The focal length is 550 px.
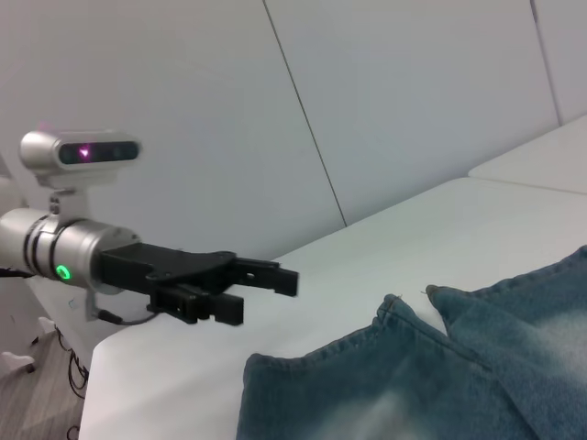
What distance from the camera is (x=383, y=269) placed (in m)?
0.643

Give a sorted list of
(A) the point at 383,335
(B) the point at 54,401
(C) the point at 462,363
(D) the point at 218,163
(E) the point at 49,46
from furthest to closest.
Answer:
(B) the point at 54,401 → (D) the point at 218,163 → (E) the point at 49,46 → (A) the point at 383,335 → (C) the point at 462,363

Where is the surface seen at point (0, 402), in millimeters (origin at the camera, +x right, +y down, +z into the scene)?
(-1164, 711, 2183)

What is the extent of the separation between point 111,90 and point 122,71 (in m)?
0.029

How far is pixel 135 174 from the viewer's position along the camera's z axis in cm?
77.3

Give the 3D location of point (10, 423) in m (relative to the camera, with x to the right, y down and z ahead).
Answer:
(-1.013, 0.714, 1.965)

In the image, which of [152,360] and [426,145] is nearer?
[152,360]

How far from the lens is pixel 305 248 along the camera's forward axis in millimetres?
819

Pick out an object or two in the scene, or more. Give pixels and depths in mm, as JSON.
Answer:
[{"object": "pale wall", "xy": [414, 92], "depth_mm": 845}, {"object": "leg hems", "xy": [404, 316], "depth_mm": 472}]

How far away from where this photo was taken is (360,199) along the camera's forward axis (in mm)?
863

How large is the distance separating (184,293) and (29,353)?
100.74 inches

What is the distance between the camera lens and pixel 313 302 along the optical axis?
2.080 feet

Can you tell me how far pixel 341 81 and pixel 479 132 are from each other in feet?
0.794

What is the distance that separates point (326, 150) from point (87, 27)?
14.21 inches

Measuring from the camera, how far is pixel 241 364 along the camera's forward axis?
1.841 ft

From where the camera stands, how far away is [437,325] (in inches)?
18.96

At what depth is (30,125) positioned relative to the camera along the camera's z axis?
0.724 meters

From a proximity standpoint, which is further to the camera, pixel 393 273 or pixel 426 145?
pixel 426 145
